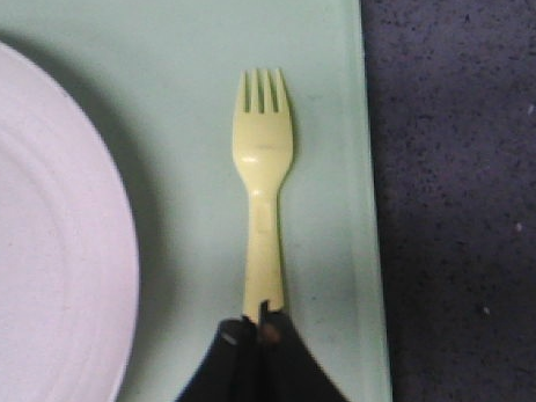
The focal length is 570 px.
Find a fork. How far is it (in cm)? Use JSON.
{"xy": [263, 122], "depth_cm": 24.3}
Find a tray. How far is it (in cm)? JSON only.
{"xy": [147, 33], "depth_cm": 25.9}
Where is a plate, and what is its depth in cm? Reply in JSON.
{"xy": [8, 253], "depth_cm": 24.6}
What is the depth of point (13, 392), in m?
0.237
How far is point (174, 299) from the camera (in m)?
0.240
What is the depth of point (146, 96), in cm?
25.5
